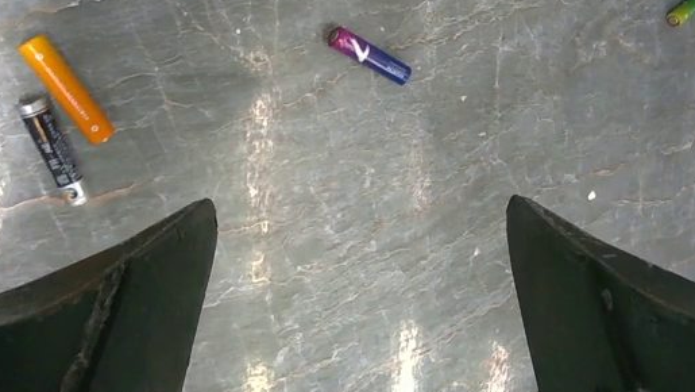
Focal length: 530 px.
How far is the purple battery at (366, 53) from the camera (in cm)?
25.1
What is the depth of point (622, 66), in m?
0.338
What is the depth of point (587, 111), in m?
0.333
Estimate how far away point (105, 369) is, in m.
0.084
